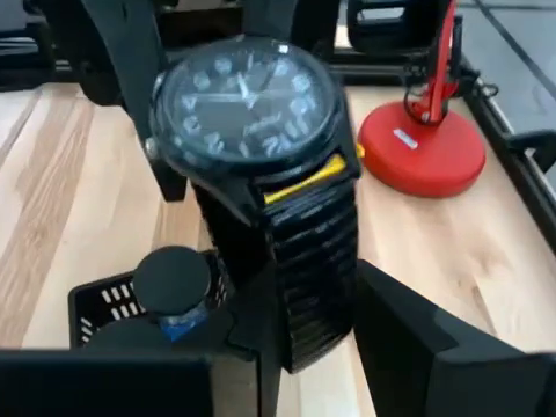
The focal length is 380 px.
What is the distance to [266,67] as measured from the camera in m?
0.074

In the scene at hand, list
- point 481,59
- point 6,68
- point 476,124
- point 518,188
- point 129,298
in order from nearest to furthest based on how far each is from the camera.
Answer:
point 6,68, point 129,298, point 518,188, point 476,124, point 481,59

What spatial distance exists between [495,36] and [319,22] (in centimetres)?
301.4

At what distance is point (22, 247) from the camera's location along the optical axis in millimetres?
353

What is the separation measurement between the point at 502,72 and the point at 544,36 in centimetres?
67.4

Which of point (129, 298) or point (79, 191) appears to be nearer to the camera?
point (129, 298)

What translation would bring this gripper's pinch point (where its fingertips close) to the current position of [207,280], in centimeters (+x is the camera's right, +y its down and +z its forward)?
(-5.5, 2.6, 12.4)

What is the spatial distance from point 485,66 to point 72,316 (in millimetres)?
2626

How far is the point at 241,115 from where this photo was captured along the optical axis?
0.224 feet

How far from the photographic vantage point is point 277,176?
6.6cm

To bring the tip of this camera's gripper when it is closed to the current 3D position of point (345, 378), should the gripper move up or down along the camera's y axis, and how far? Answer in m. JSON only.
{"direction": "down", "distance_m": 0.115}

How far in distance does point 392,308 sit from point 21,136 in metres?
0.505

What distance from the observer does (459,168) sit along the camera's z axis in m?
0.410

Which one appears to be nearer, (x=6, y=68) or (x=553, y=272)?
(x=6, y=68)

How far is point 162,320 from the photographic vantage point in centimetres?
21.8

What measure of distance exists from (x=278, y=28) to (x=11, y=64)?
0.106 meters

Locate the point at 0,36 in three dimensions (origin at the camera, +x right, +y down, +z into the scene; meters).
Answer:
(-0.092, -0.057, 0.125)

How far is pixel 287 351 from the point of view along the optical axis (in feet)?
0.308

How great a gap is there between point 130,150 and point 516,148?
45.6 cm

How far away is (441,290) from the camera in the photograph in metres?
0.346

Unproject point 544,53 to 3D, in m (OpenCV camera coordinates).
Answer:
(1.730, -1.001, 2.399)

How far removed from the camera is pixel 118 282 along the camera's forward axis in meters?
0.274

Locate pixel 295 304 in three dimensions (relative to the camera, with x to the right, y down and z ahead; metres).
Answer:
(0.004, 0.022, 0.085)

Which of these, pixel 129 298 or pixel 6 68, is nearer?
pixel 6 68

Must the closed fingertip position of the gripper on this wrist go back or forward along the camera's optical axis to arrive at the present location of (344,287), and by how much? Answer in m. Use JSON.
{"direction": "back", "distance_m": 0.020}

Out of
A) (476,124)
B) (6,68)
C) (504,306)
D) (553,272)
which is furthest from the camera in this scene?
(476,124)

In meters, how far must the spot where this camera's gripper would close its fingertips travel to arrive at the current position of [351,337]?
0.231
